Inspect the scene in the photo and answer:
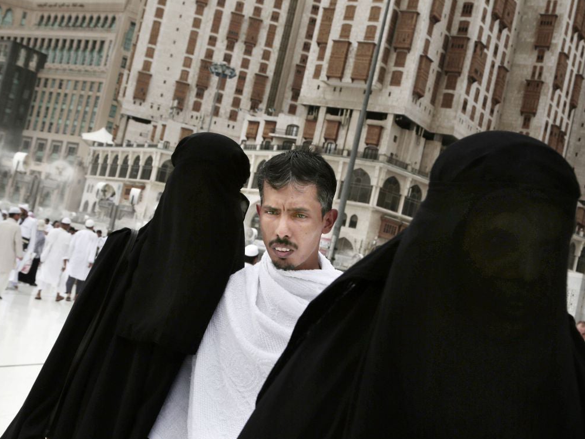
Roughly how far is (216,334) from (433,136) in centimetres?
5099

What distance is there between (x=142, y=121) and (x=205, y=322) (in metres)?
71.3

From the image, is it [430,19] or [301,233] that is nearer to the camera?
[301,233]

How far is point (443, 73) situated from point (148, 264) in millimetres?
50598

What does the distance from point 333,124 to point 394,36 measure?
6.66 m

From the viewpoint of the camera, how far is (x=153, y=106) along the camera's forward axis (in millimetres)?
69735

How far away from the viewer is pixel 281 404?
5.10 feet

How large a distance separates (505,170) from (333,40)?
50.2 m

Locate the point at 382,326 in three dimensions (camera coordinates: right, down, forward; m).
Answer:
(0.15, 0.18, 1.40)

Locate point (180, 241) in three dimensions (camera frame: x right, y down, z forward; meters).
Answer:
(-0.31, 0.06, 2.23)

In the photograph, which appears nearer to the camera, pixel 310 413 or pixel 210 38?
pixel 310 413

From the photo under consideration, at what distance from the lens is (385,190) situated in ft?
161

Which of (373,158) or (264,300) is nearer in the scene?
(264,300)

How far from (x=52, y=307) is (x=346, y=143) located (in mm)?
38338

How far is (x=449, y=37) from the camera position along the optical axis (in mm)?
51105

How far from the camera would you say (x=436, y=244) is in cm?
138

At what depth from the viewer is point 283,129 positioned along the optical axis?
57792 millimetres

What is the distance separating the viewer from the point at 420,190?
51.3m

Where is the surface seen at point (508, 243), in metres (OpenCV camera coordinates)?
(0.36, 0.04, 1.34)

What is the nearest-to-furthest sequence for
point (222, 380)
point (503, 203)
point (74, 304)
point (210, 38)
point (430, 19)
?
point (503, 203)
point (222, 380)
point (74, 304)
point (430, 19)
point (210, 38)

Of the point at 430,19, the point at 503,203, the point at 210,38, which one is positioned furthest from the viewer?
the point at 210,38

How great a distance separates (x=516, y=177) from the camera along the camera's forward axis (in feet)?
4.44

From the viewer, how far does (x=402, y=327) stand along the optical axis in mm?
1386
